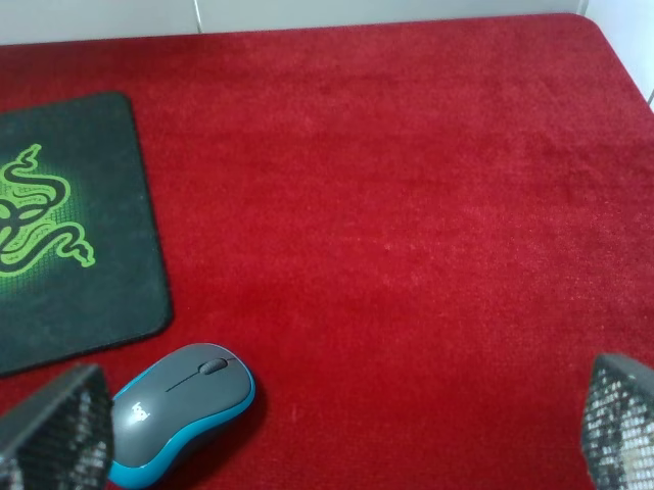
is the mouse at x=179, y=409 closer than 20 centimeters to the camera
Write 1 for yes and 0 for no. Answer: 0
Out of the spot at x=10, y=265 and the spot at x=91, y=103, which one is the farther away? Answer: spot at x=91, y=103
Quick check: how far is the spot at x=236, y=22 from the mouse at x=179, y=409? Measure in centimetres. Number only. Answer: 44.0
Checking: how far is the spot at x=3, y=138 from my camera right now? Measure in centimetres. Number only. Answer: 54.2
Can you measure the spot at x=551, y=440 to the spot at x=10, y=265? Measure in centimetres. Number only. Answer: 38.1
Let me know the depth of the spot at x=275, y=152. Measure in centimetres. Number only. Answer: 52.9
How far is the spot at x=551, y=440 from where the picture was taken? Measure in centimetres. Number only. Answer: 36.6
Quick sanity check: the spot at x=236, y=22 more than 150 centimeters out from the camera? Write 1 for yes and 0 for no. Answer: 0
